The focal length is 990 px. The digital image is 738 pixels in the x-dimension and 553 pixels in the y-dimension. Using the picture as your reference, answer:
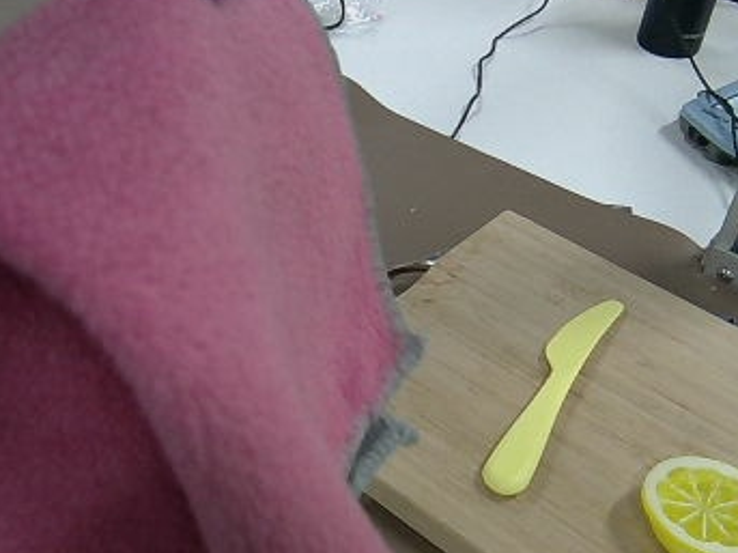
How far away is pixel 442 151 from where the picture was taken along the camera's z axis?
0.747m

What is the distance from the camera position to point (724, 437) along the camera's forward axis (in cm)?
52.1

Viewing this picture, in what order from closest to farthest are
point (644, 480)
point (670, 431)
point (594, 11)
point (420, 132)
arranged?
point (644, 480) → point (670, 431) → point (420, 132) → point (594, 11)

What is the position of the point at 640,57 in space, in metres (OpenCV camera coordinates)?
(0.301, -0.245, 1.146)

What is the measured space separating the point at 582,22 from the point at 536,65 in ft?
0.449

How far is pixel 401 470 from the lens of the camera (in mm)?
482

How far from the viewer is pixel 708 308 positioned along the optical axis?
62.2cm

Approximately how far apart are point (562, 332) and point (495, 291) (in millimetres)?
49

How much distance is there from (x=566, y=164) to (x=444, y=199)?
0.292 metres

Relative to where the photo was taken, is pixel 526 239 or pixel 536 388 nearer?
pixel 536 388

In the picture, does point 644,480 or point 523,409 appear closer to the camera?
point 644,480

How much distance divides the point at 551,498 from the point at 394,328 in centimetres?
25.5

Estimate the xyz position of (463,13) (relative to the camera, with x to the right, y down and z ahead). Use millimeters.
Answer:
(111, -310, 1200)

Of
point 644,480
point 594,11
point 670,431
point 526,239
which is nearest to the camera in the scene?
point 644,480

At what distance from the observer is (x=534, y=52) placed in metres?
1.133

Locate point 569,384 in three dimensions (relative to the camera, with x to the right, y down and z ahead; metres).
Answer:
(0.105, 0.057, 0.532)

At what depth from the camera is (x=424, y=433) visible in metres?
0.503

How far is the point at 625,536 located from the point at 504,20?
33.16 inches

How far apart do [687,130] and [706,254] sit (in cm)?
40.1

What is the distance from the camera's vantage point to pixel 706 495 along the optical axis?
46.6cm

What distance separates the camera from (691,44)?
3.797 ft

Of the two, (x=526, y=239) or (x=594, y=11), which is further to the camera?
(x=594, y=11)

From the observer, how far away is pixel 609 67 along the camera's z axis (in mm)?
1120
